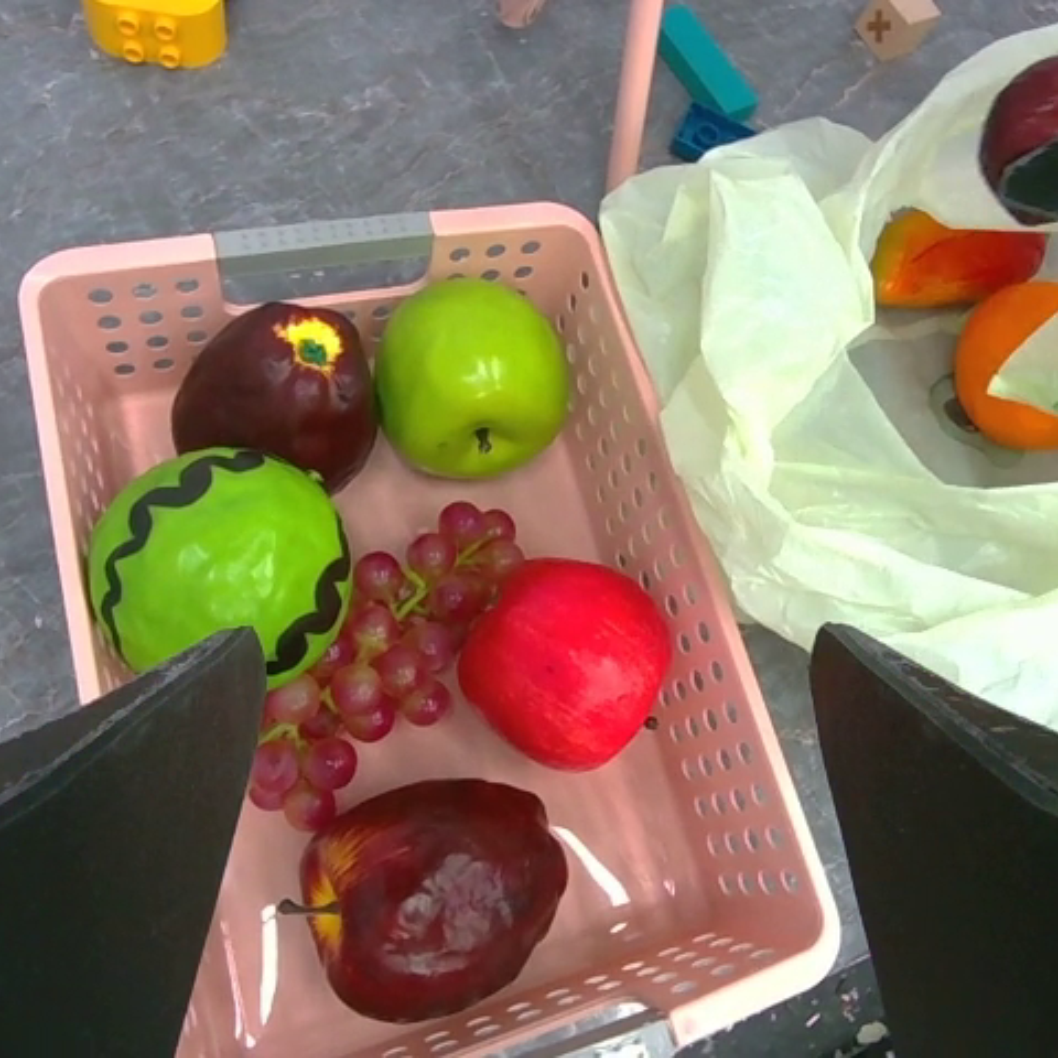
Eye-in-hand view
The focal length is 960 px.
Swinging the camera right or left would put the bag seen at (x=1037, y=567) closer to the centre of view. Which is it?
Right.
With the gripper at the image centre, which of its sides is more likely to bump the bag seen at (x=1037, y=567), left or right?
Right.
